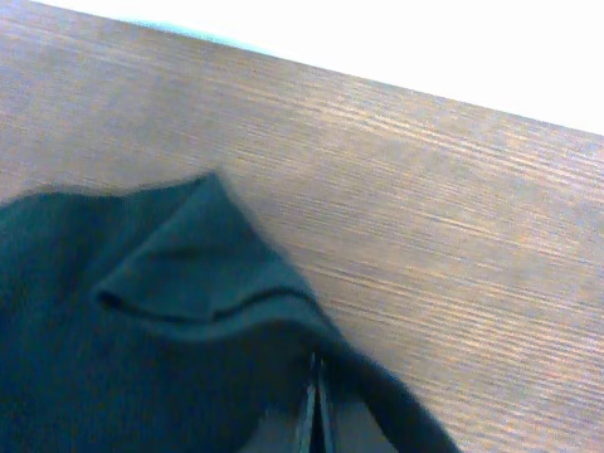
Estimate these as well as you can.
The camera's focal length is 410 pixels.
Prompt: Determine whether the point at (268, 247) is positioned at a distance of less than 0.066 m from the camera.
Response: no

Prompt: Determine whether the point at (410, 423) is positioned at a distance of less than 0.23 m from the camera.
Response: yes

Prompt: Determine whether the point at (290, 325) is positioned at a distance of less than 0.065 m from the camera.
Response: no

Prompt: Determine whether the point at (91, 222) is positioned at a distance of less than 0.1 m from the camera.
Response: no

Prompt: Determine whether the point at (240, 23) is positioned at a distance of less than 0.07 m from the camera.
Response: no

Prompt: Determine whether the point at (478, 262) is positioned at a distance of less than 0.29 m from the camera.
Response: yes

